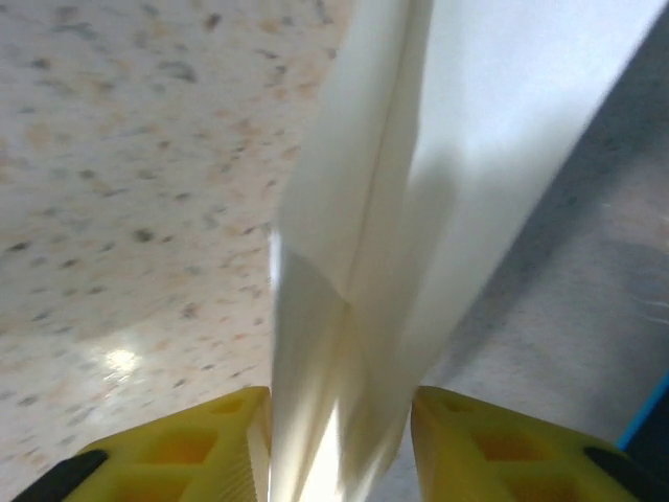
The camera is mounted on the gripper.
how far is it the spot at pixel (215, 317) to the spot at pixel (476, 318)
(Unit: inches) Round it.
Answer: About 5 in, straight-line.
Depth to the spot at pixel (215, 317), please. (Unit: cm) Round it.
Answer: Roughly 11 cm.
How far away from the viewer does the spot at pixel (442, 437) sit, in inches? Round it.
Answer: The spot at pixel (442, 437) sits about 3 in away.
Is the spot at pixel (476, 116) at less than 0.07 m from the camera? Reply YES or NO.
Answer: NO
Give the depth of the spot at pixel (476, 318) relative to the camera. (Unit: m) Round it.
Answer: 0.18 m or so.
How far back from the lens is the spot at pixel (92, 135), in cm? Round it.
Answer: Roughly 8 cm from the viewpoint.
